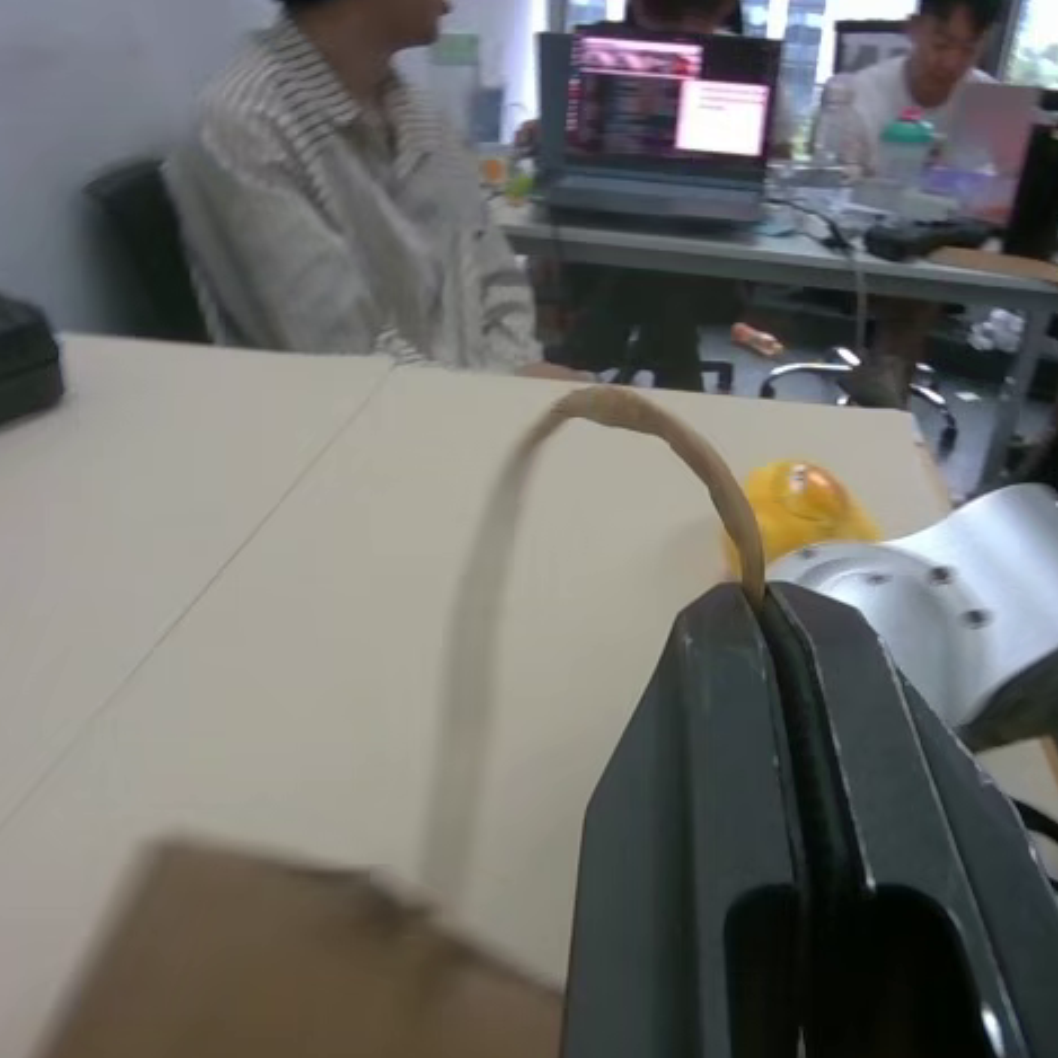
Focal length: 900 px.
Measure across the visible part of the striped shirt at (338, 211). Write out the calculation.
True size ≈ 33.4 cm
Opposite edges: (191, 259), (477, 168)
Apparent size = sqrt((477 - 191)^2 + (259 - 168)^2) = 300 px
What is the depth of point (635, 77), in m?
1.198
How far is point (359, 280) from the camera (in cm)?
87.6
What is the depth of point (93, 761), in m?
0.369
